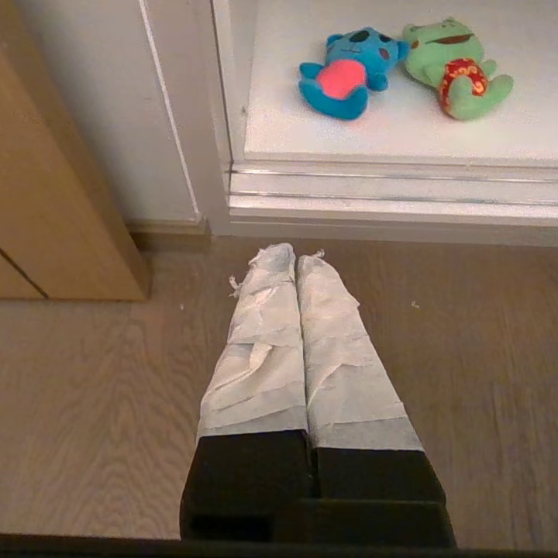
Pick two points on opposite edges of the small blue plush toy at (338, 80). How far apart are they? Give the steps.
Physical size ≈ 16.0 cm
Edges: (313, 107), (383, 34)
Size in the image = √((383 - 313)² + (107 - 34)²) = 101 px
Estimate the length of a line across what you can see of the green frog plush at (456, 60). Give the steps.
Physical size ≈ 10.6 cm
Edges: (430, 86), (478, 40)
Size in the image = √((478 - 430)² + (86 - 40)²) = 66 px
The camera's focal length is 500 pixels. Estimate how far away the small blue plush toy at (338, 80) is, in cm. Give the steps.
Distance from the camera = focal length · physical size / size in the image = 500 · 16.0 / 101 = 79.2 cm
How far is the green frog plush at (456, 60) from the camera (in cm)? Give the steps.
Distance from the camera = focal length · physical size / size in the image = 500 · 10.6 / 66 = 80.3 cm
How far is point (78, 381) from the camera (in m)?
0.773
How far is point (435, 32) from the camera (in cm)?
80.9
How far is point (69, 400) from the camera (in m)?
0.761
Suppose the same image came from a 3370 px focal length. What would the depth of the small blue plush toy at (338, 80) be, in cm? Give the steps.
Distance from the camera = focal length · physical size / size in the image = 3370 · 16.0 / 101 = 533.9 cm
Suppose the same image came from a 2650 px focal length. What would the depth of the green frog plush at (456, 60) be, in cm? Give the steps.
Distance from the camera = focal length · physical size / size in the image = 2650 · 10.6 / 66 = 425.6 cm
